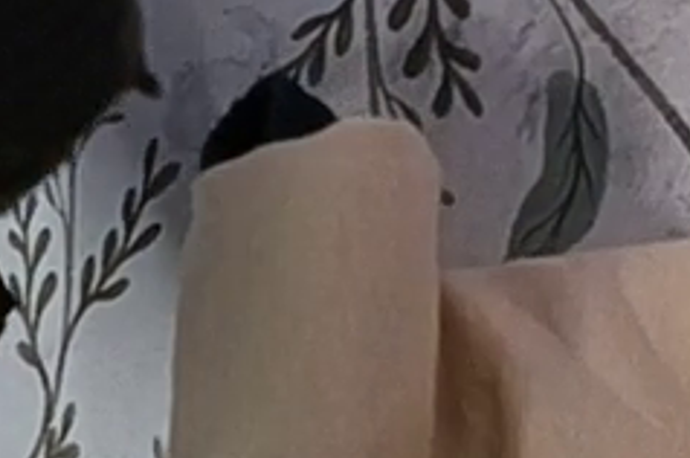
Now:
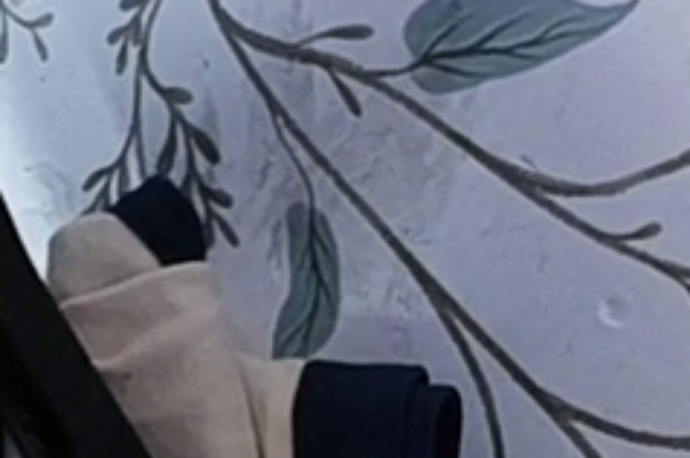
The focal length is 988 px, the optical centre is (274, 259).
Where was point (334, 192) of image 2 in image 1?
[611, 63]
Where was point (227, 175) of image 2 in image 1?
[477, 32]
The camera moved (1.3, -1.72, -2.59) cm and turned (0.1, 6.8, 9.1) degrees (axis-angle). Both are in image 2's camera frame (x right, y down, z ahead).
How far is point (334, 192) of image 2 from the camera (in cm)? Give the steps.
Match in image 1: (611, 63)
Lens distortion: too large to triangulate
Depth by eye ≈ 13.4 cm
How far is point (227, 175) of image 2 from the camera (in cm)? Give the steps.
Match in image 1: (477, 32)
Lens distortion: too large to triangulate
Depth by eye ≈ 14.3 cm
